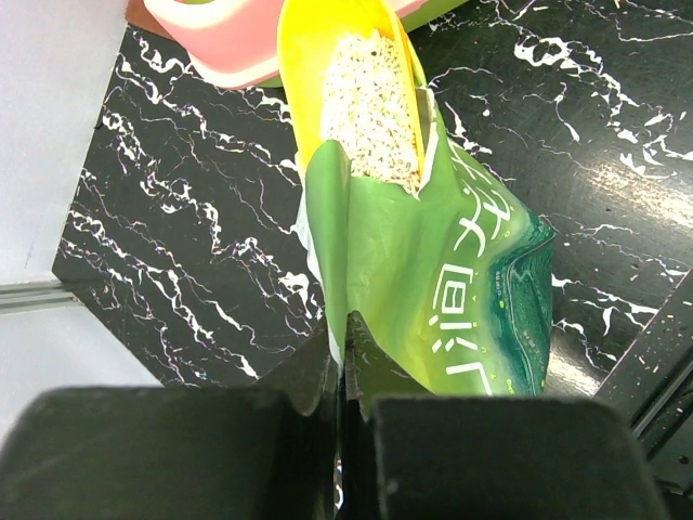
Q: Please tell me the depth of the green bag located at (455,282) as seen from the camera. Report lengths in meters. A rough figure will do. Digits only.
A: 0.21
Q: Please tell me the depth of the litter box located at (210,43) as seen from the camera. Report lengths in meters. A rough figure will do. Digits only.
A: 0.35
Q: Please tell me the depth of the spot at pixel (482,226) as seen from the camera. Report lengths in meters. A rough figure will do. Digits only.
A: 0.21
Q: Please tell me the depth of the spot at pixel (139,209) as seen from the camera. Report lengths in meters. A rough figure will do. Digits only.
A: 0.58
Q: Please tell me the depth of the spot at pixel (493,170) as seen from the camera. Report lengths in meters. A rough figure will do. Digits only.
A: 0.37
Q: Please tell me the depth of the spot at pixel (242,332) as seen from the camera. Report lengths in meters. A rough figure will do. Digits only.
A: 0.51
